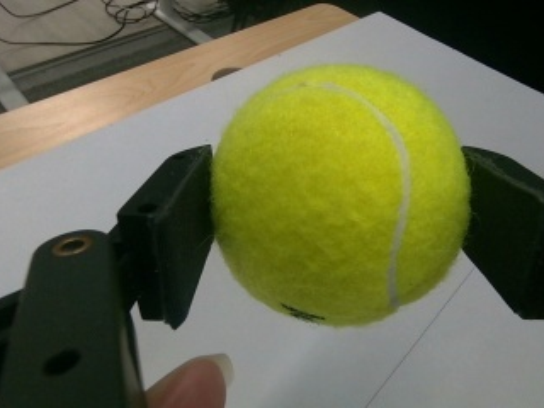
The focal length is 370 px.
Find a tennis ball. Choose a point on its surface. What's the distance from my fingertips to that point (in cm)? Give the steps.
Where the fingertips would meet: at (327, 188), depth ≈ 10.8 cm
Tennis ball: at (339, 179), depth ≈ 8.0 cm
Forward = object depth - fingertip depth = 8.0 - 10.8 = -2.8 cm
Right of the fingertips ≈ 0.1 cm
Down from the fingertips ≈ -0.1 cm
Total distance = √(forward² + right² + down²) = √((-2.8)² + 0.1² + (-0.1)²) = 2.8 cm
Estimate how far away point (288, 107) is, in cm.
8.6
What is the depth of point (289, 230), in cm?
8.4
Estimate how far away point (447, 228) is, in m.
0.088
